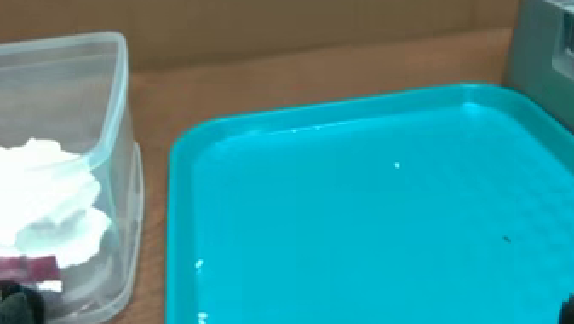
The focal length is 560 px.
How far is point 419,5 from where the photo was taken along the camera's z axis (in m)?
0.617

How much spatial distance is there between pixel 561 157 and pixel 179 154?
289 millimetres

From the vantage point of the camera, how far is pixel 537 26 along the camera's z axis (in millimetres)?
439

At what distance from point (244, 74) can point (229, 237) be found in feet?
0.864

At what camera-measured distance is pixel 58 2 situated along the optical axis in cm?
56.2

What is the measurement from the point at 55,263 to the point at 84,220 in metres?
0.031

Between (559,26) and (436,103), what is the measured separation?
11.8 cm

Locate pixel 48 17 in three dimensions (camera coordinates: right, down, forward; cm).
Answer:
(-24.8, -15.0, 56.9)

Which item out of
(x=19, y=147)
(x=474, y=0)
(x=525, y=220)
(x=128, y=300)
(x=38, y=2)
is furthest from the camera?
(x=474, y=0)

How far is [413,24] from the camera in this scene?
0.628 m

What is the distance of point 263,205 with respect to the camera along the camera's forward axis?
1.292 feet

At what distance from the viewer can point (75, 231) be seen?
28.8 centimetres

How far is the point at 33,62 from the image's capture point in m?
0.406

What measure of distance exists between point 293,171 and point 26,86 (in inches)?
8.39

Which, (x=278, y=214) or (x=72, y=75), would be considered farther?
(x=72, y=75)

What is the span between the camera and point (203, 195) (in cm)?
40.9

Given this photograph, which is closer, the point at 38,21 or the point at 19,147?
the point at 19,147

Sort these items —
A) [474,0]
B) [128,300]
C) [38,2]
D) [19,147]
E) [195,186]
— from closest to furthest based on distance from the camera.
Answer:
[128,300] < [195,186] < [19,147] < [38,2] < [474,0]

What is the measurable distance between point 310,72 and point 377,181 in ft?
0.687

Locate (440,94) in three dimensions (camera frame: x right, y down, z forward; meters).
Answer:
(0.137, -0.060, 0.488)

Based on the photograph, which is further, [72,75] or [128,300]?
[72,75]

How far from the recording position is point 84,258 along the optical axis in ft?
0.993

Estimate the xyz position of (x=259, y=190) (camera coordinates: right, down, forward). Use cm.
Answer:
(-2.0, 2.0, 40.8)
